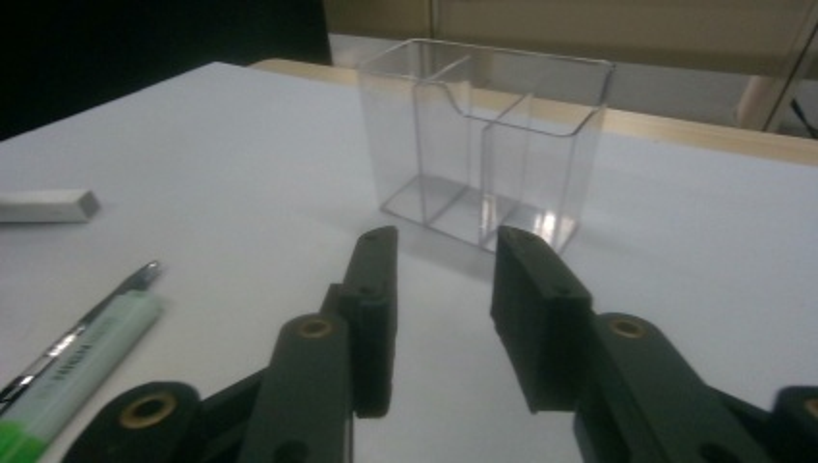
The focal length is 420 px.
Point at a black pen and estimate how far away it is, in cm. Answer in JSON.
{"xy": [137, 282], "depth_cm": 25.0}
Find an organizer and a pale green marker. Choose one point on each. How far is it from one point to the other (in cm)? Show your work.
Organizer: at (440, 87), depth: about 21.3 cm
Pale green marker: at (35, 419), depth: about 18.0 cm
Difference in the image plane: about 23.5 cm
Depth difference = 21.3 - 18.0 = 3.3 cm
Straight-line distance = sqrt(difference in the image plane^2 + depth difference^2) = sqrt(23.5^2 + 3.3^2) = 23.7 cm
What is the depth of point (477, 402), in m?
0.18
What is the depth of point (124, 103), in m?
0.52
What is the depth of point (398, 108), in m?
0.24
